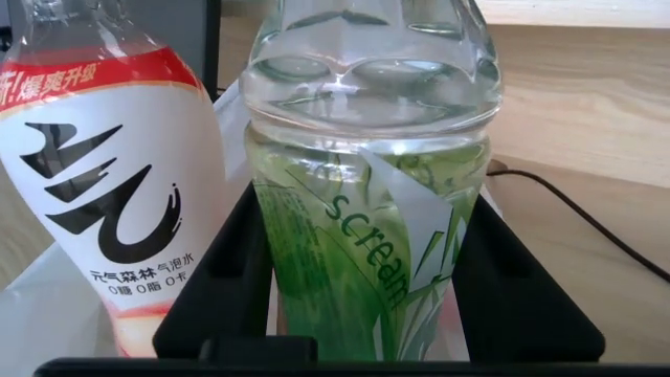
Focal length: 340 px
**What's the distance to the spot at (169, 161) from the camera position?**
About 4.3 inches

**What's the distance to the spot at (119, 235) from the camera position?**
About 4.3 inches

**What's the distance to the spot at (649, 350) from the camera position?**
About 7.5 inches

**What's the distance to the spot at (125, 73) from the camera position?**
About 3.7 inches

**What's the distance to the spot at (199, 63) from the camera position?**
About 9.0 inches

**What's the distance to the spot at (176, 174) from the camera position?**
About 4.4 inches

